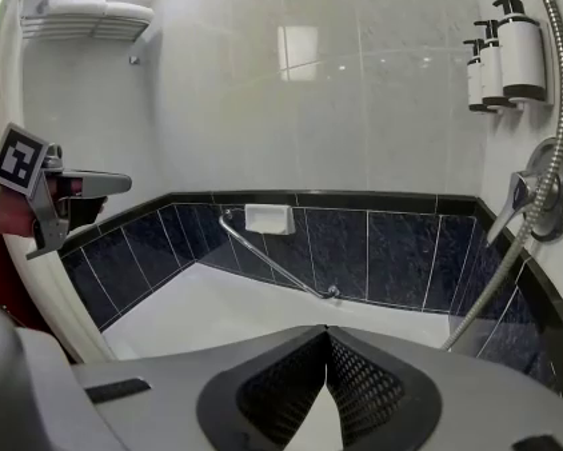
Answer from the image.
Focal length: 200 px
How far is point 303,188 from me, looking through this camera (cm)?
Approximately 69.6 cm.
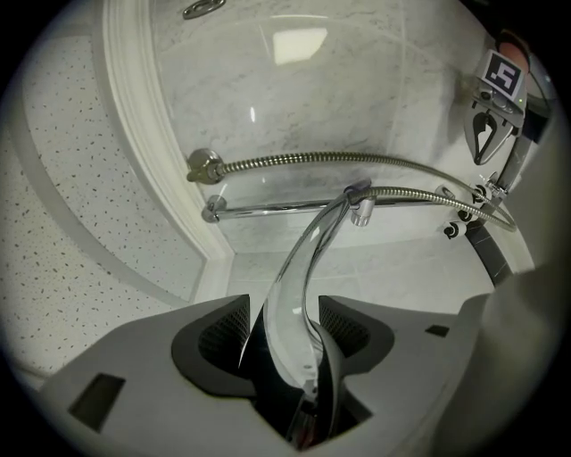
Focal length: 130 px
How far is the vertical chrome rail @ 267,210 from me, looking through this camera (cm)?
Approximately 25.4 cm.
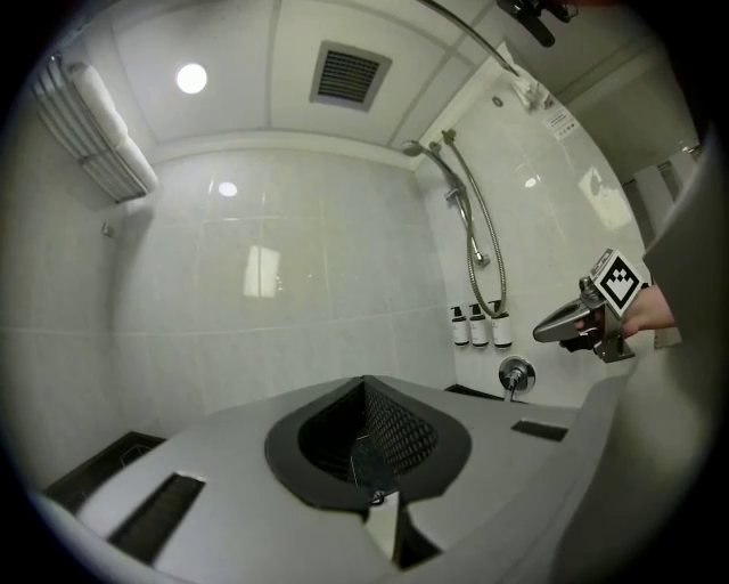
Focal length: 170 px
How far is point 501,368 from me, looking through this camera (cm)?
Approximately 51.5 cm.
